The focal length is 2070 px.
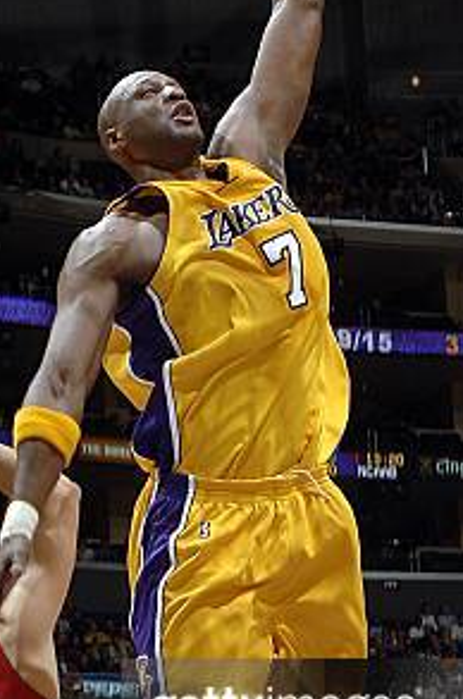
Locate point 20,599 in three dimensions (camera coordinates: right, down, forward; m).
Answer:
(-0.47, 0.56, 4.58)

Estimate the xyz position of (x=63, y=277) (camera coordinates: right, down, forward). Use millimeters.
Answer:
(-354, -150, 4384)

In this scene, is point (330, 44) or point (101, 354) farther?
point (330, 44)

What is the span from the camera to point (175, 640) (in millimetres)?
4488

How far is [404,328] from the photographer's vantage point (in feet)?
115

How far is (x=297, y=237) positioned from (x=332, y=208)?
99.7ft

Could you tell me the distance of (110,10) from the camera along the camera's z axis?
126ft

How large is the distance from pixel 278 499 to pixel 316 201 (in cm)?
3058

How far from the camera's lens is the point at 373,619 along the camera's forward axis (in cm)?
3359

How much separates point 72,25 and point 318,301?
3396cm

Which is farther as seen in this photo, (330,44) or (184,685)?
(330,44)

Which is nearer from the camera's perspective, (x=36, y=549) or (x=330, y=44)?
(x=36, y=549)

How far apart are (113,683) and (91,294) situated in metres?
21.6

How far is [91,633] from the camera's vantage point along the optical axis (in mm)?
27921

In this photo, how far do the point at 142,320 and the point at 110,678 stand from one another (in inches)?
866

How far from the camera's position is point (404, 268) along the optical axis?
37.0m

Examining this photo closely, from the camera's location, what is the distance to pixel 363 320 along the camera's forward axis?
115ft

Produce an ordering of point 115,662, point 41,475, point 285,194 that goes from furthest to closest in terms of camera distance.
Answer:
1. point 115,662
2. point 285,194
3. point 41,475

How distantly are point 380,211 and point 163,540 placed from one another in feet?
102

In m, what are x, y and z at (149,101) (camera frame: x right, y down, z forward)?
(-0.19, -0.56, 4.77)

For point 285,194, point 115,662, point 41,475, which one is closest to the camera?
point 41,475

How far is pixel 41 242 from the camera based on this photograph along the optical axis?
33.6m

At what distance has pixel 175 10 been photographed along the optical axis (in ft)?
128
